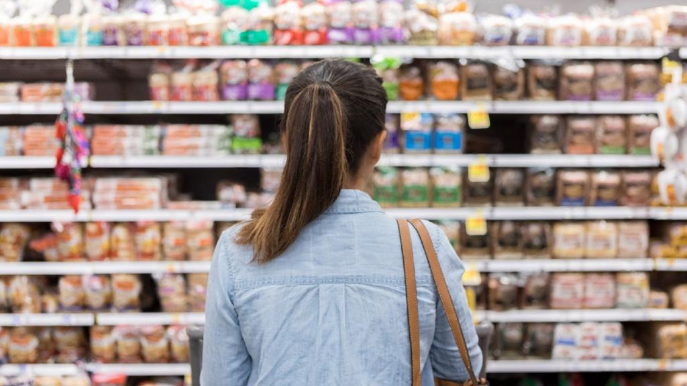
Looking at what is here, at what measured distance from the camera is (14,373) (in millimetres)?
3348

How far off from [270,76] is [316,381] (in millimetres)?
2474

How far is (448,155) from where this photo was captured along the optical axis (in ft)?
10.8

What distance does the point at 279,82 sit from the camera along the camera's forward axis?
10.9 ft

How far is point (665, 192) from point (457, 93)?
122cm

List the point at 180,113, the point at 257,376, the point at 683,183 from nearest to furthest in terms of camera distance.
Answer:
the point at 257,376 → the point at 683,183 → the point at 180,113

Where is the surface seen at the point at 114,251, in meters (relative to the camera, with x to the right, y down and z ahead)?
(-1.33, 0.34, 3.39)

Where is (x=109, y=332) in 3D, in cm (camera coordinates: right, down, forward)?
(-135, 80, 338)

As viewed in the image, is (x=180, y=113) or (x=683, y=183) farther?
(x=180, y=113)

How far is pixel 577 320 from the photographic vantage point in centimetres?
340

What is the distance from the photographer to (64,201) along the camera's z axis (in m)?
3.39

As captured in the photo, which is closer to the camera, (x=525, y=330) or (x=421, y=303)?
(x=421, y=303)

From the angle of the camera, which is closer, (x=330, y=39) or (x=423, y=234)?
(x=423, y=234)

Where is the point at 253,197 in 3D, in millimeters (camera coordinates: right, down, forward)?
(-521, 25, 3402)

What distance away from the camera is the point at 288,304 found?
108cm

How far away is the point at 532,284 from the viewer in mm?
3389

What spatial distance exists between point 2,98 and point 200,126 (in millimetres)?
1136

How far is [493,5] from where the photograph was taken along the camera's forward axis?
3.81 m

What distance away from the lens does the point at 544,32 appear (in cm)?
327

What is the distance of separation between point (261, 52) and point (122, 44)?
78cm

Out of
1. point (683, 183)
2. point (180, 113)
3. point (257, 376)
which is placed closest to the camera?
point (257, 376)

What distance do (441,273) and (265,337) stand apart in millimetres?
355

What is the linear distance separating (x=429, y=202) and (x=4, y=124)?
289 centimetres
